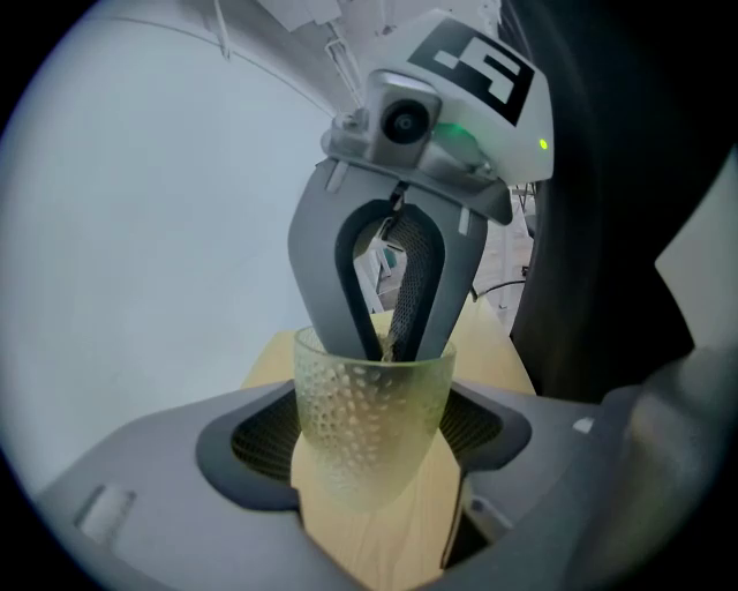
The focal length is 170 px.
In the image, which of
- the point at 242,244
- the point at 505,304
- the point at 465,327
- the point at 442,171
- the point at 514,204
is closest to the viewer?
the point at 442,171

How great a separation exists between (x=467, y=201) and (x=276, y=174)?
86.8 cm

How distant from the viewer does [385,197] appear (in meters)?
0.089

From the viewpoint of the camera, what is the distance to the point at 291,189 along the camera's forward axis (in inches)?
28.67

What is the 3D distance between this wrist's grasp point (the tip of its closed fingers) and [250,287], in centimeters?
52.3

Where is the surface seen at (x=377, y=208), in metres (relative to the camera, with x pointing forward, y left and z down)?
(0.096, -0.005, -0.051)

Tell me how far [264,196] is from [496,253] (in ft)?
7.450

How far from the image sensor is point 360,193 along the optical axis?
0.087 m

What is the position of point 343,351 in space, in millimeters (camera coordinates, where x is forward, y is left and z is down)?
(94, 14, 32)

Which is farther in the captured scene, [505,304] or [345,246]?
[505,304]

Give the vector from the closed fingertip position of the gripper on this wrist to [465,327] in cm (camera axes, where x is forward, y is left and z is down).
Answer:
(18.4, -17.1, 0.6)

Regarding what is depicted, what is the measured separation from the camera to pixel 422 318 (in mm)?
99

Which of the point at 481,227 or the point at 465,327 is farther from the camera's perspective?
the point at 465,327

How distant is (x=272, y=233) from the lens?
0.591 metres

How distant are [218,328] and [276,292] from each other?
23.9 cm

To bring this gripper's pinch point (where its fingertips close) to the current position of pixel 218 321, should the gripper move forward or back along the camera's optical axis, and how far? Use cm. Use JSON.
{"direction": "forward", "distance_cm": 24.9}

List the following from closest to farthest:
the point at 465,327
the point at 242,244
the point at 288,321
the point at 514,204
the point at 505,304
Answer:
the point at 465,327
the point at 242,244
the point at 288,321
the point at 514,204
the point at 505,304

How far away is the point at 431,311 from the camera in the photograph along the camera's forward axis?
96 mm

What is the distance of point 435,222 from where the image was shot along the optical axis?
94 mm

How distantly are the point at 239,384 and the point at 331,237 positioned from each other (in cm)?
50.7

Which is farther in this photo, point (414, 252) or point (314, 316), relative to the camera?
point (414, 252)

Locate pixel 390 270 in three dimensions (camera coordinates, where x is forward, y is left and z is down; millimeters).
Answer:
(2120, -271, -305)

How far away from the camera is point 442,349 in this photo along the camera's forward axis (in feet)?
0.320

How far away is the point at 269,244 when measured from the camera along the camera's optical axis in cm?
56.9

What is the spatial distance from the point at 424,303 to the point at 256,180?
2.531ft

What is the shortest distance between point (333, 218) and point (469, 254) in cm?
8.3

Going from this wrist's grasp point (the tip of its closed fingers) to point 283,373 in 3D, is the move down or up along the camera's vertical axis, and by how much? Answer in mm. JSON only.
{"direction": "down", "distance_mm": 133}
